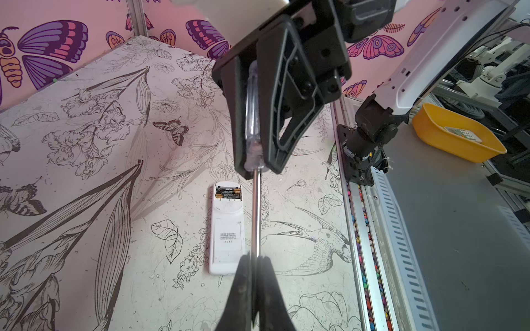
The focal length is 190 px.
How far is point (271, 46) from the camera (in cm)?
11.3
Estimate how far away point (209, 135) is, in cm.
44.2
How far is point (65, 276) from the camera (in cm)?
23.9
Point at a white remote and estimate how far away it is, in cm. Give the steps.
Pixel: (227, 230)
Endpoints: (210, 227), (243, 229)
Size in pixels = √((243 − 210)² + (229 − 227)²) = 33 px
Physical size ≈ 5.4 cm
Distance from the camera = focal length × physical size ÷ size in pixels = 190 × 5.4 ÷ 33 = 31.1 cm
